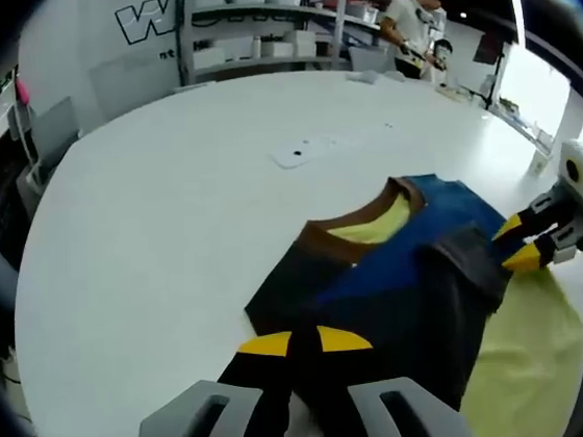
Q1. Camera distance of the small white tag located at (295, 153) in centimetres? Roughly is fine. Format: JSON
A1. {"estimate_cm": 28}

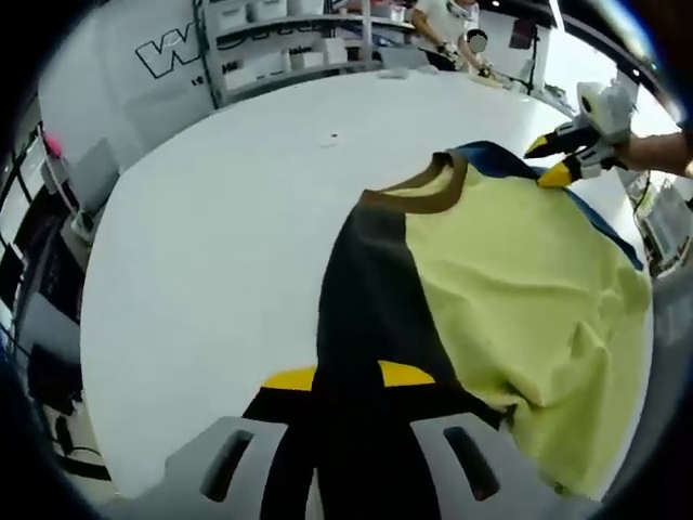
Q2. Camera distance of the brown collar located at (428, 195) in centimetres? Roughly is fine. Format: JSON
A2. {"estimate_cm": 20}

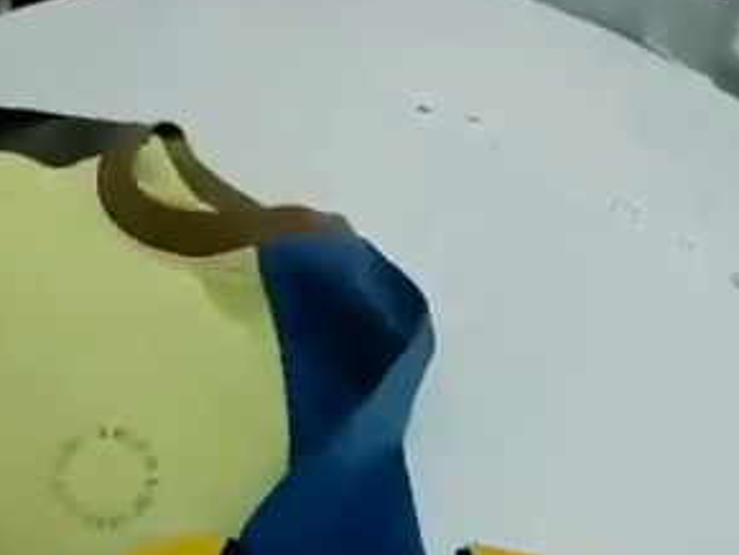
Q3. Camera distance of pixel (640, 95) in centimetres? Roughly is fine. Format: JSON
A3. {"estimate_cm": 50}

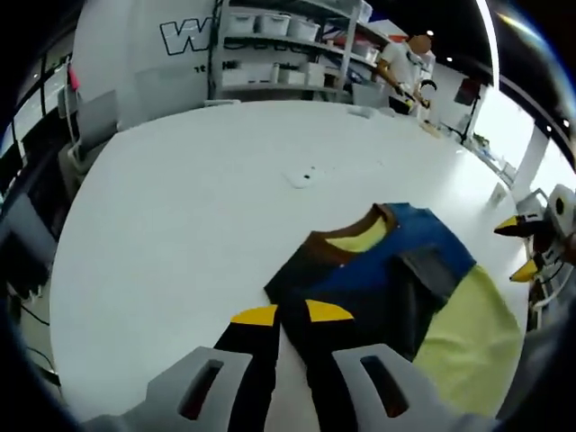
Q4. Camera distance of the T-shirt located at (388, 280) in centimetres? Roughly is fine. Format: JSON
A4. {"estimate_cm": 18}

